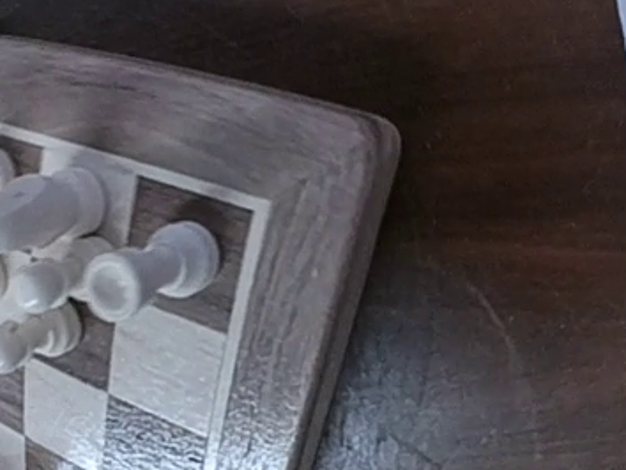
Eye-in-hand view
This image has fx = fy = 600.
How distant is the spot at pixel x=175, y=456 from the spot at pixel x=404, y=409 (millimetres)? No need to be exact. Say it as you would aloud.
Sixty-three millimetres

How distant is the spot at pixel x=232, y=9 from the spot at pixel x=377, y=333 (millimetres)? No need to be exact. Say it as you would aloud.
Ninety-three millimetres

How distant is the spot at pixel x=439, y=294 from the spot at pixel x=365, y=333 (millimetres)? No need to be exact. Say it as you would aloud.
Twenty-three millimetres

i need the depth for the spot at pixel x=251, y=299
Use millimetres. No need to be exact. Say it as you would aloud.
One hundred thirty-three millimetres

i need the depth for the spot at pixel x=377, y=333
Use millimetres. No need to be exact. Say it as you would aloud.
One hundred fifty-four millimetres

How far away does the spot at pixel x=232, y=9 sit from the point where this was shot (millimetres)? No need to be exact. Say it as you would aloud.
One hundred forty-nine millimetres

